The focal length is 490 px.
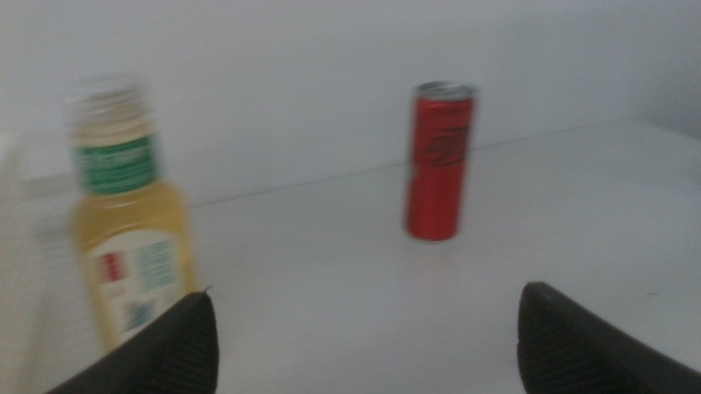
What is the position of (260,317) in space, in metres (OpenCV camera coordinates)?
(-0.077, 0.095, 0.397)

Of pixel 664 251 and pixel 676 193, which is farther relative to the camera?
pixel 676 193

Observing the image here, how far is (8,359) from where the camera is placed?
31.1 cm

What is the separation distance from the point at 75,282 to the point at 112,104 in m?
0.27

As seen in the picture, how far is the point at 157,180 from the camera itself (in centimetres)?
28.8

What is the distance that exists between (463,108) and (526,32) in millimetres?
308

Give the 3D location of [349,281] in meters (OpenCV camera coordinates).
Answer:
(-0.005, 0.072, 0.436)

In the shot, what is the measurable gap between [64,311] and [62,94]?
0.21 metres

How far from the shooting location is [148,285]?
0.951 ft

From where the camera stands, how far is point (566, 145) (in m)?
0.70

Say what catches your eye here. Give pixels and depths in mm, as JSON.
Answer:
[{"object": "tea bottle", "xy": [125, 213], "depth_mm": 273}, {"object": "can", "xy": [439, 161], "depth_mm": 439}]

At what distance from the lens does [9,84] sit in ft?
1.51

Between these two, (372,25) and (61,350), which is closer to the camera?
(61,350)

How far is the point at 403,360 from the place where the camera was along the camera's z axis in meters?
0.35

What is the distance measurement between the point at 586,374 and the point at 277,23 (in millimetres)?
508

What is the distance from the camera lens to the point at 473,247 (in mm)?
477

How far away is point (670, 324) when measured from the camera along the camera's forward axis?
1.227 ft

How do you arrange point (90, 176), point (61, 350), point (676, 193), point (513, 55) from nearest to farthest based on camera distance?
1. point (90, 176)
2. point (61, 350)
3. point (676, 193)
4. point (513, 55)
